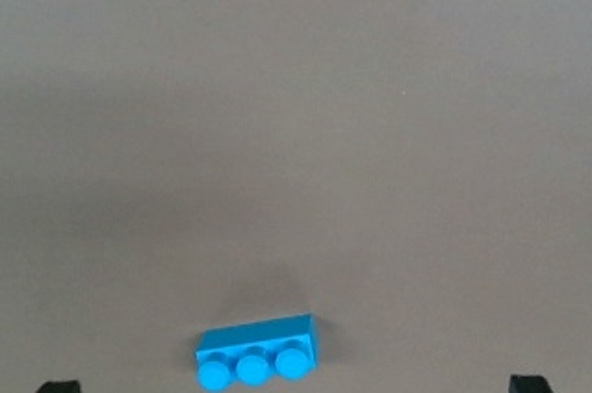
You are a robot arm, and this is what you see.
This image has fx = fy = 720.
Q1. For my lab report, what is the width of the block at (x=247, y=353), in cm? Digits only.
A1. 5.3

Q2. From the image, estimate how long the block at (x=247, y=353) really is. Report lengths in cm. Digits only.
A2. 9.8

